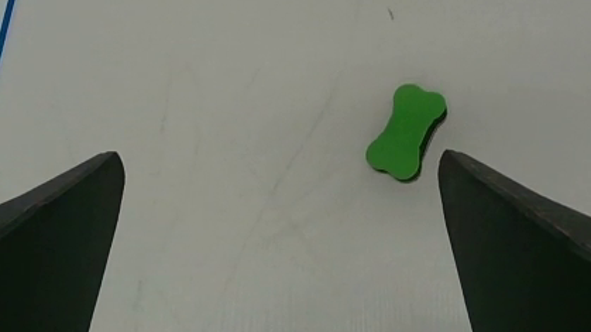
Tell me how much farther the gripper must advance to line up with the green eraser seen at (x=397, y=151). Along the tool axis, the green eraser seen at (x=397, y=151) sits beyond the tool tip by 15.0 cm.
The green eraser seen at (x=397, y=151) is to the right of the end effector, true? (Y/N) Y
